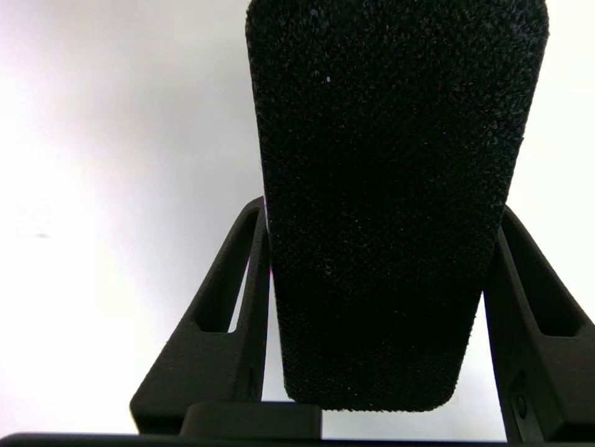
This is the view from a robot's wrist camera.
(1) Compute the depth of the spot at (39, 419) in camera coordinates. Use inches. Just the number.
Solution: 11.2
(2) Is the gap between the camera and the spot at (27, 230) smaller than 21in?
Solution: yes
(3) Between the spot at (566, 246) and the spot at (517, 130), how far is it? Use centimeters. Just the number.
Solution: 12.3
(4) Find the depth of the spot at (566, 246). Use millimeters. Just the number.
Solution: 168
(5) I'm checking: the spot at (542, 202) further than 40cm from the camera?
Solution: no
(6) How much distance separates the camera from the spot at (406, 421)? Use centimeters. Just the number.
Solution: 22.5
